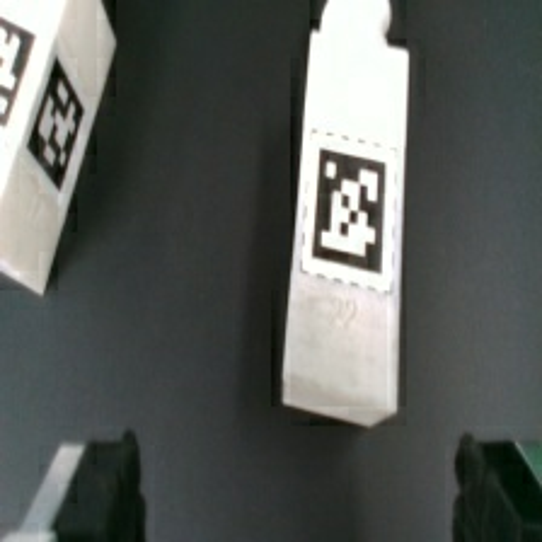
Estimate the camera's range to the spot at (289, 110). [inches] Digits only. 5.9
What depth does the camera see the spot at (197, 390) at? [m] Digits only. 0.130
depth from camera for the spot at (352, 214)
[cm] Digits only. 11.0
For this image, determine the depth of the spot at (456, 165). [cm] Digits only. 14.5
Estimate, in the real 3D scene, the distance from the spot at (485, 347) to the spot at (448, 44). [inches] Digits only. 2.7
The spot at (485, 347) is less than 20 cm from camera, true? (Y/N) Y
